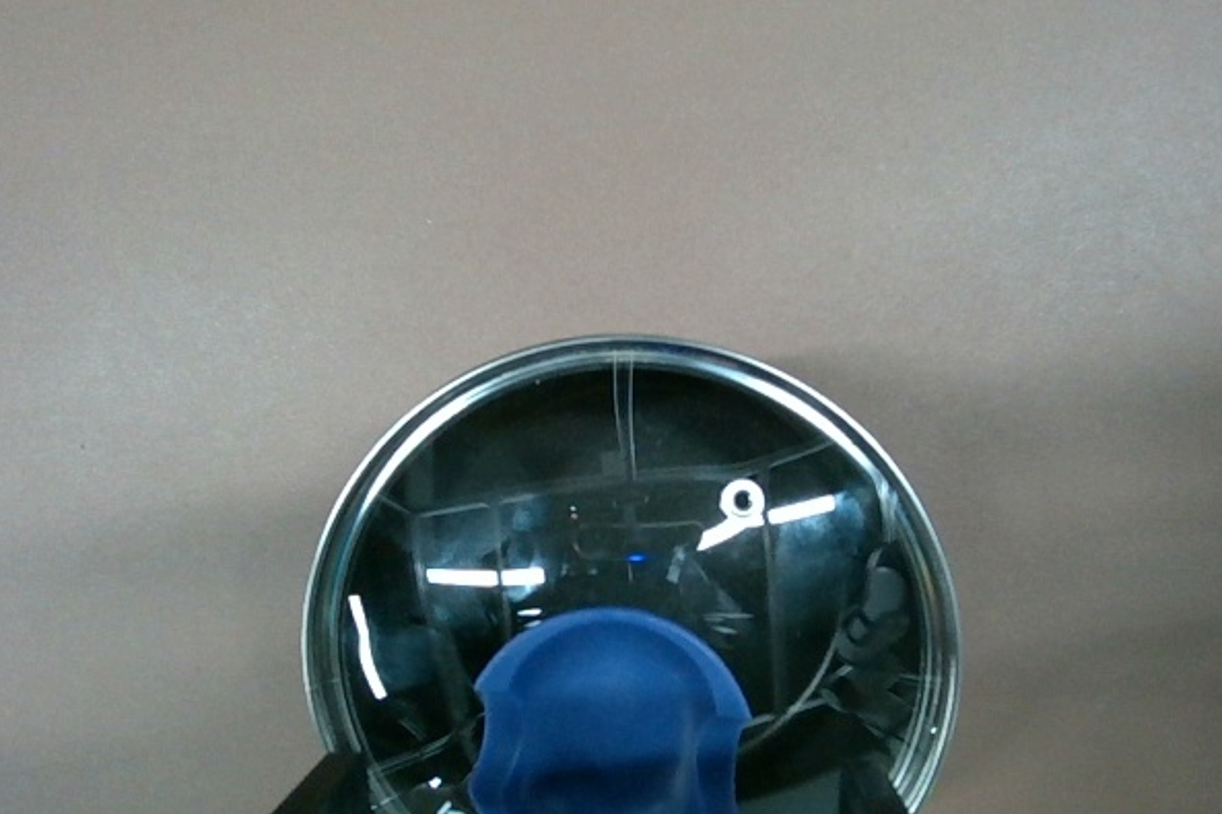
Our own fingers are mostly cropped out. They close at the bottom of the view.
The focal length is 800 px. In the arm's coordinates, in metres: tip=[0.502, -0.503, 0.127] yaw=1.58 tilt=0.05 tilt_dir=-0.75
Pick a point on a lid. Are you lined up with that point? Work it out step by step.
Lid: at (623, 555)
Spot straight below the gripper: (606, 800)
Offset right in the image ≈ 0.002 m
Offset up in the image ≈ 0.046 m
Image right, in the arm's axes = (cos(yaw), sin(yaw)) = (cos(1.58), sin(1.58)) = (-0.009, 1.000)
Image up, in the arm's axes = (-sin(yaw), cos(yaw)) = (-1.000, -0.009)
Move = offset right × image right + offset up × image up = 0.002 × (-0.009, 1.000) + 0.046 × (-1.000, -0.009) = (-0.046, 0.002) m
Goal = tip + move = (0.502, -0.503) + (-0.046, 0.002) = (0.456, -0.501) m
Distance to move = √((-0.046)² + 0.002²) = 0.046 m
Lined up (within 0.02 m)? 0.046 ≥ 0.02, so no
